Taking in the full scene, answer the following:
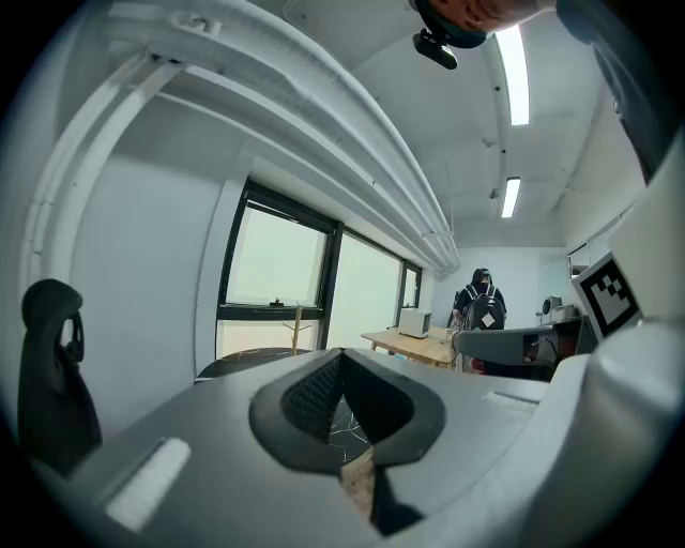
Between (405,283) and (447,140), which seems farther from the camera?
(405,283)

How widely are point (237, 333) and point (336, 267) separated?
1.003 metres

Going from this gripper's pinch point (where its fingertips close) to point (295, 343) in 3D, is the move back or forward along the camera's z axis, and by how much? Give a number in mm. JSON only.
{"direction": "forward", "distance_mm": 617}

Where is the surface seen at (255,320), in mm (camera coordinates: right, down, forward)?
(-612, 362, 1033)

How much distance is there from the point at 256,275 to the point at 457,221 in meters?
4.814

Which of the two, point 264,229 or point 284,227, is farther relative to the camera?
point 284,227

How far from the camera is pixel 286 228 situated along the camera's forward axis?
126.8cm

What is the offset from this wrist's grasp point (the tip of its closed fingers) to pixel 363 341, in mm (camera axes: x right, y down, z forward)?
(281, 924, 1938)

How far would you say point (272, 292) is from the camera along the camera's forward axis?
1210 mm

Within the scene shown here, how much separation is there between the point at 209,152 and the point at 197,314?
0.770 meters

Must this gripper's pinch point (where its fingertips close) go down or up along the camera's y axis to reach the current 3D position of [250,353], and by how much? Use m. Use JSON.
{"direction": "down", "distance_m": 0.425}

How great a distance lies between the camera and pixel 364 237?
1917mm

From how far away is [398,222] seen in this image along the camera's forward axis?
6.242 ft

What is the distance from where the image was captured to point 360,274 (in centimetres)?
194.4

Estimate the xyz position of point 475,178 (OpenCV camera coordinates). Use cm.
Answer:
(233.7, -159.8, 210.5)

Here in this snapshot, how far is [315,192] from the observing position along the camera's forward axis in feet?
3.543

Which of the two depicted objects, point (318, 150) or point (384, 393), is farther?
point (318, 150)

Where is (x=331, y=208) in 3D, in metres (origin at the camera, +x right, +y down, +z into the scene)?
(-0.089, -0.519, 1.308)

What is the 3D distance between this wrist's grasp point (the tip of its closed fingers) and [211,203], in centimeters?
85.7

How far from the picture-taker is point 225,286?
88.2 centimetres

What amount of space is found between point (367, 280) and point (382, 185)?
120.7 cm

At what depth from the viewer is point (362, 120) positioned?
0.694 meters

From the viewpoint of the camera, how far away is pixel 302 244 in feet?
4.558

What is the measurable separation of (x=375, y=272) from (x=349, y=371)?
7.085 feet

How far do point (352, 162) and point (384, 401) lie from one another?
1.349 metres

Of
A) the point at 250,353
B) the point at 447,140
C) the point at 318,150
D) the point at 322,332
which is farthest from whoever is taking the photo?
the point at 447,140

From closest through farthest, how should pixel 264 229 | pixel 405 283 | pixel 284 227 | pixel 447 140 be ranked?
pixel 264 229, pixel 284 227, pixel 447 140, pixel 405 283
